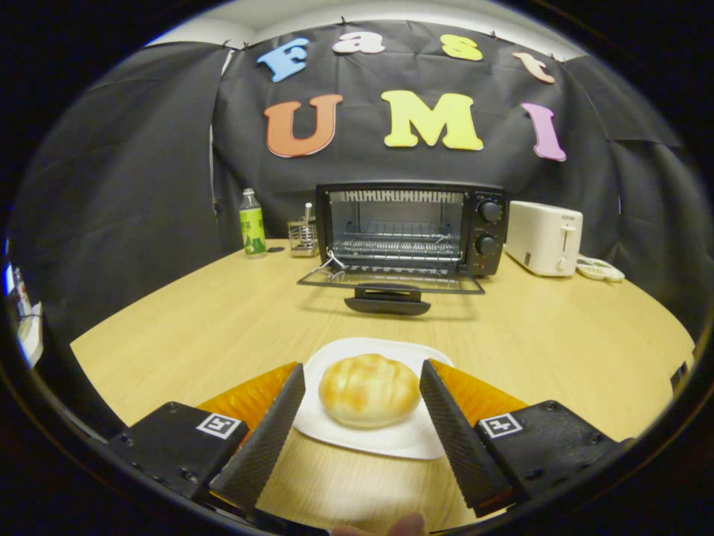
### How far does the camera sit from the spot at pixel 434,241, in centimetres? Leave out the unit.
51.6

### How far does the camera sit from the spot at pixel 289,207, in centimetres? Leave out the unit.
82.4

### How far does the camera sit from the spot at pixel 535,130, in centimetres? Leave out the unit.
57.1

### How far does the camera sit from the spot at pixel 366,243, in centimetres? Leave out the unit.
52.5

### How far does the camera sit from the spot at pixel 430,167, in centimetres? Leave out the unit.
70.7

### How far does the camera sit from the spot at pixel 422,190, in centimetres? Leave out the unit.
36.8

